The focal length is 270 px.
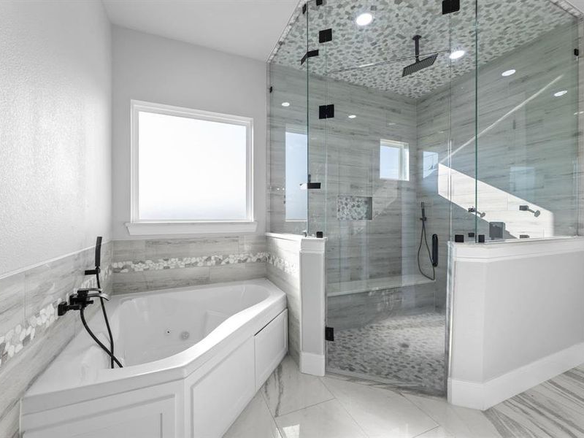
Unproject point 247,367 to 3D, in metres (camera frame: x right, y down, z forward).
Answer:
(-0.27, 0.91, 1.66)

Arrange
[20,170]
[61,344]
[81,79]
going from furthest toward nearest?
[81,79], [61,344], [20,170]

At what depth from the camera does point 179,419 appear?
1.17 metres

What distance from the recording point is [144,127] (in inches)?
95.5

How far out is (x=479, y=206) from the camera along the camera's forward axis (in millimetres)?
1696

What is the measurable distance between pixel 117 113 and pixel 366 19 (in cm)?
213

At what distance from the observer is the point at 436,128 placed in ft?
7.11

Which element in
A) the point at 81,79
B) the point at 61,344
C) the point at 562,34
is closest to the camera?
the point at 61,344

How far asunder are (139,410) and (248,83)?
8.93 feet

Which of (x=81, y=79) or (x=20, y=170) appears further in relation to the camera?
(x=81, y=79)

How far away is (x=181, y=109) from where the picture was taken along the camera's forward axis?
2.51m

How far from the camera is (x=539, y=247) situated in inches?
71.5

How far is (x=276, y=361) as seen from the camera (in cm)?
205

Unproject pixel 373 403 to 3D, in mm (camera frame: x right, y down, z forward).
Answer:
(503, 1134, 1660)

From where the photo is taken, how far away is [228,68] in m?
2.68

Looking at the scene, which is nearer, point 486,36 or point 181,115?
point 486,36

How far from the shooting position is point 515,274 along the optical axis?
5.59ft

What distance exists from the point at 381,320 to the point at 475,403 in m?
0.88

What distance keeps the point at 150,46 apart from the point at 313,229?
2.17m

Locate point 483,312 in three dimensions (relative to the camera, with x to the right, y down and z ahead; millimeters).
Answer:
(1138, 552, 1589)

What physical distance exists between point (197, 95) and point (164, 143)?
1.82 ft

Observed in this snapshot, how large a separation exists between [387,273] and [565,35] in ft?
7.78

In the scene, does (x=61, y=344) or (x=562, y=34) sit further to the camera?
(x=562, y=34)
